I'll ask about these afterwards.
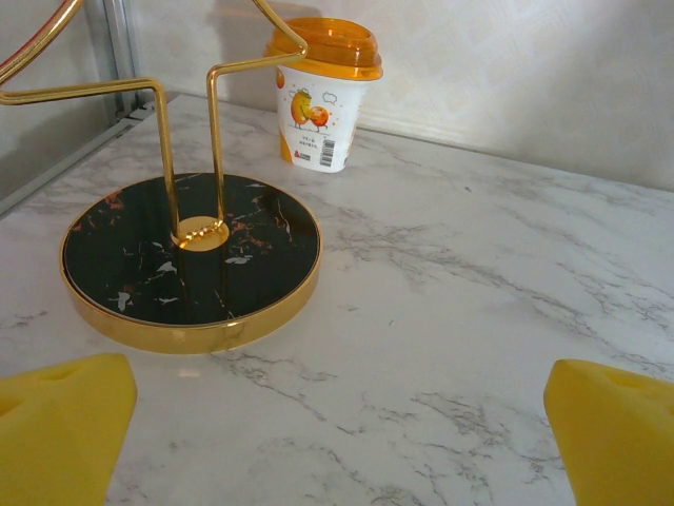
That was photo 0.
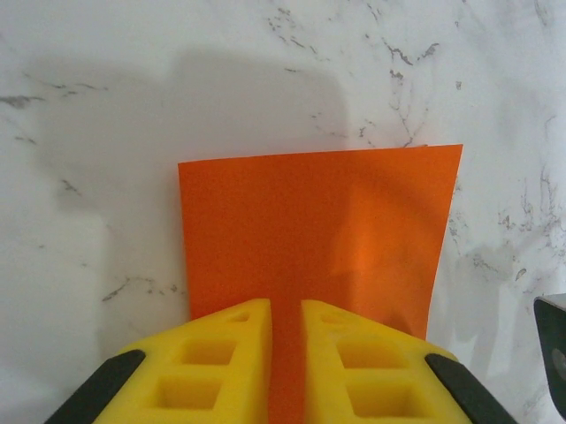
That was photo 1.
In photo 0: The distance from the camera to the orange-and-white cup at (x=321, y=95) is 12.9 inches.
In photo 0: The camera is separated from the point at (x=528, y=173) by 17.4 inches.
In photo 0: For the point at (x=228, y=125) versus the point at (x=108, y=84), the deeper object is the point at (x=228, y=125).
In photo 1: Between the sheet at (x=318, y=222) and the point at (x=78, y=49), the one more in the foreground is the point at (x=78, y=49).
